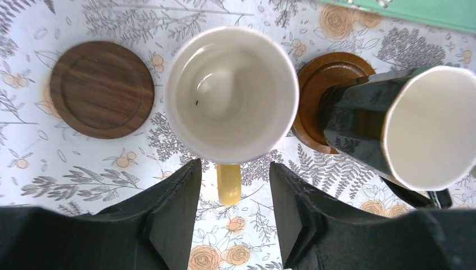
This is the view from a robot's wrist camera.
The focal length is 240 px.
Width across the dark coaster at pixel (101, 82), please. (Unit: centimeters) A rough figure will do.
9
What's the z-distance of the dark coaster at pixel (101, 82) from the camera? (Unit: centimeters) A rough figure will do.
22
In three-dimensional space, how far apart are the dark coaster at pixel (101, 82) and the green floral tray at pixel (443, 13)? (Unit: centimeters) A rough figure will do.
38
